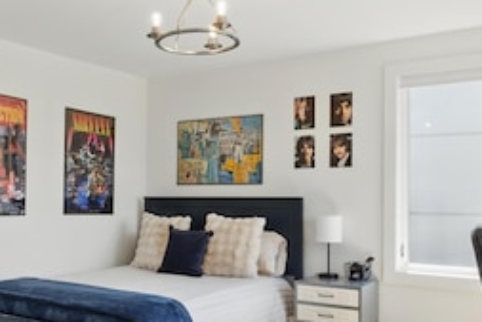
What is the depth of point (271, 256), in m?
4.680
